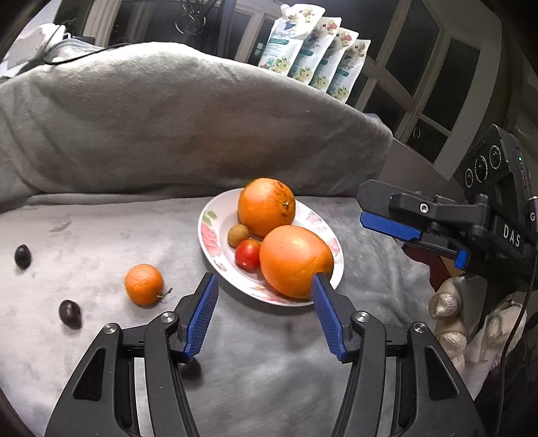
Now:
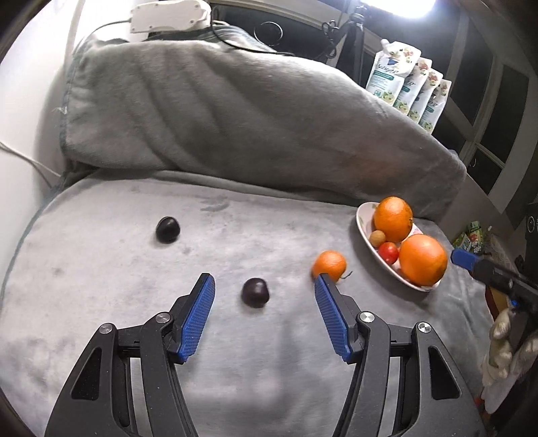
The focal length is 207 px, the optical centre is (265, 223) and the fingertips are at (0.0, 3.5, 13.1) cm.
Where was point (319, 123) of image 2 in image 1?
[139, 112]
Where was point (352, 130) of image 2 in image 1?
[182, 108]
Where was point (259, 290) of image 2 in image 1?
[69, 313]
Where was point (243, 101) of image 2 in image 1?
[65, 115]
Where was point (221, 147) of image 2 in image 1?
[62, 164]
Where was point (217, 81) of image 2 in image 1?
[44, 103]
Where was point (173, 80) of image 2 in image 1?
[19, 114]
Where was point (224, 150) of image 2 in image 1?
[66, 166]
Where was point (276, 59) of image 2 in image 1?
[92, 59]
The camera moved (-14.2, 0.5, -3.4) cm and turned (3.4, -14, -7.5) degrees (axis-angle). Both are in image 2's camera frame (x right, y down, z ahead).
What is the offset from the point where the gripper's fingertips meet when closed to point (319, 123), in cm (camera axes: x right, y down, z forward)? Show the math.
In image 1: (139, 112)
Lens distortion: too large to triangulate
Estimated depth ~ 23.4 cm
Right of the camera ~ 6.9 cm
Down from the camera ~ -12.6 cm
Offset = (right, down, depth) - fingertips = (6.9, -12.6, 23.4) - (0.0, 3.5, 13.1) = (6.9, -16.1, 10.3) cm
Would closing now pinch that exact spot? no
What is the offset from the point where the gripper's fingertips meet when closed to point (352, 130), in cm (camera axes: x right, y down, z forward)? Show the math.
In image 1: (182, 108)
Lens distortion: too large to triangulate
Estimated depth ~ 24.4 cm
Right of the camera ~ 11.9 cm
Down from the camera ~ -12.6 cm
Offset = (right, down, depth) - fingertips = (11.9, -12.6, 24.4) - (0.0, 3.5, 13.1) = (11.9, -16.1, 11.3) cm
Would closing now pinch that exact spot? no
